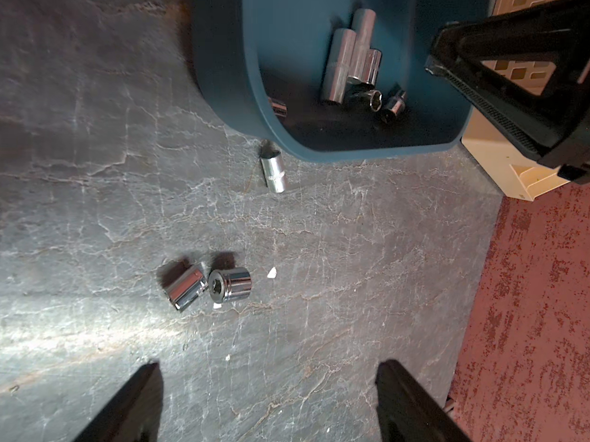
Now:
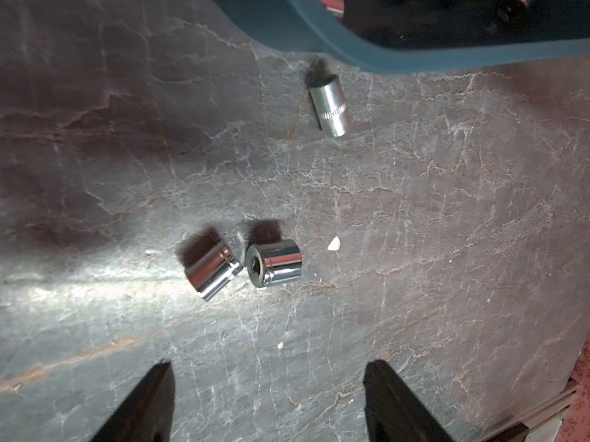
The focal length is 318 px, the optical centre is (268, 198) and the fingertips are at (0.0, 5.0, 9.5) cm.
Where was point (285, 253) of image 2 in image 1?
[241, 276]
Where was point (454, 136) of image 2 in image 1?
[355, 196]
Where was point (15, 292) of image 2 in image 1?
[31, 302]
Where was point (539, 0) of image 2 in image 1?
[403, 113]
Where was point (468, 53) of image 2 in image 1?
[362, 152]
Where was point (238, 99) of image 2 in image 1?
[212, 163]
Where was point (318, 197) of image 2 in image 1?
[262, 235]
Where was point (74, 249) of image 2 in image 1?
[81, 268]
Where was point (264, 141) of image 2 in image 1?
[227, 192]
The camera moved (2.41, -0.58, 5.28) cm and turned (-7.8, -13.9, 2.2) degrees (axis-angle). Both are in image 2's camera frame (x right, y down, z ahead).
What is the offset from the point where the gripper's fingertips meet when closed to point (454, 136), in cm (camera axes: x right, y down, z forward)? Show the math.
Same point in image 1: (355, 196)
Lens distortion: small
Without the rotation = (355, 196) rotated by (7.8, 13.9, -2.2) degrees = (446, 144)
Parallax in x = 446 - 454 = -8 px, too small to triangulate
Estimated depth ≈ 21.3 cm
Right of the camera ≈ 12.4 cm
Down from the camera ≈ -3.9 cm
Offset = (right, down, depth) - fingertips = (12.4, -3.9, 21.3) - (0.0, 5.0, 9.5) = (12.4, -8.9, 11.8) cm
Between the fingers? no
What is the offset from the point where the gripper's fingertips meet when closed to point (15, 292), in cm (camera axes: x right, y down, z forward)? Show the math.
Same point in image 1: (31, 302)
Lens distortion: small
Without the rotation = (31, 302) rotated by (7.8, 13.9, -2.2) degrees = (142, 252)
Parallax in x = 142 - 15 = 127 px
Pixels from centre = 142 - 268 = -126 px
Depth = (focal length * move right - pixels from centre * move ahead) / parallax = (318 * 2.41 - (-126) * 5.28) / 127 = (766.38 - (-665.28)) / 127 = 1431.66 / 127 = 11.3 cm
Right of the camera ≈ -9.0 cm
Down from the camera ≈ 3.1 cm
Offset = (right, down, depth) - fingertips = (-9.0, 3.1, 11.3) - (0.0, 5.0, 9.5) = (-9.0, -1.9, 1.8) cm
Between the fingers? no
